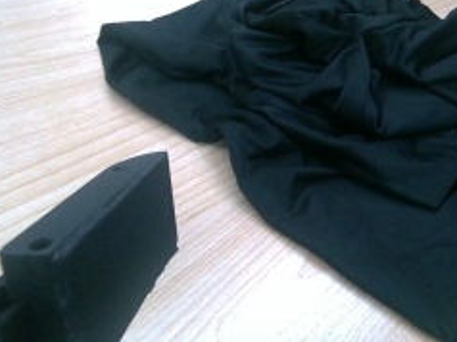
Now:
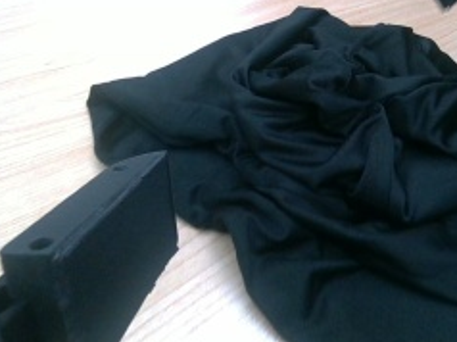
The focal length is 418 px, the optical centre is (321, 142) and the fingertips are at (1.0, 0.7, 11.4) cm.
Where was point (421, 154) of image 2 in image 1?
[397, 85]
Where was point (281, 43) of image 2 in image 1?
out of view
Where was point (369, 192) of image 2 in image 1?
[346, 106]
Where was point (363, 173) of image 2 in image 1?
[342, 92]
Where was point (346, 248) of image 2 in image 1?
[327, 160]
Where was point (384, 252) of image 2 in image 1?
[359, 158]
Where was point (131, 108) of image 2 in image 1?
[138, 45]
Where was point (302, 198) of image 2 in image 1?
[288, 113]
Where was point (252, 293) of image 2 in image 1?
[244, 190]
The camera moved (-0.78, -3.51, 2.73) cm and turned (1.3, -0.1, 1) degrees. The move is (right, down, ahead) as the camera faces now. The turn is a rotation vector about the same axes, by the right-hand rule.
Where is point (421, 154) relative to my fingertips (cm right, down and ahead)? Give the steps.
Same point in image 1: (397, 85)
Lens distortion: small
Corrected for the turn = (397, 85) rotated by (-1.3, 0.1, -1) degrees = (397, 93)
Parallax in y = 93 − 154 = -61 px
Pixels from centre = 93 − 142 = -49 px
Depth = (focal length × move down − pixels from centre × move ahead) / parallax = (418 × (-3.51) − (-49) × 2.73) / (-61) = (-1467.18 − (-133.77)) / (-61) = -1333.41 / (-61) = 21.9 cm
Right of the camera = (x − centre x) × depth / focal length = (421 − 321) × 21.9 / 418 = 5.2 cm
Down from the camera = (y − centre y) × depth / focal length = (154 − 142) × 21.9 / 418 = 0.6 cm
Offset = (right, down, depth) − fingertips = (5.2, 0.6, 21.9) − (1.0, 0.7, 11.4) = (4.2, -0.1, 10.5) cm
If I closed now, would that point be between the fingertips? no
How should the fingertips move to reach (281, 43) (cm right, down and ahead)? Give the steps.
Same point in image 1: out of view, so can't triangulate
Depth by eye ≈ 29.1 cm
Right of the camera = (x − centre x) × depth / focal length = (281 − 321) × 29.1 / 418 = -2.8 cm
Down from the camera = (y − centre y) × depth / focal length = (43 − 142) × 29.1 / 418 = -6.9 cm
Offset = (right, down, depth) − fingertips = (-2.8, -6.9, 29.1) − (1.0, 0.7, 11.4) = (-3.8, -7.6, 17.7) cm
If I closed now, would that point be between the fingertips? no
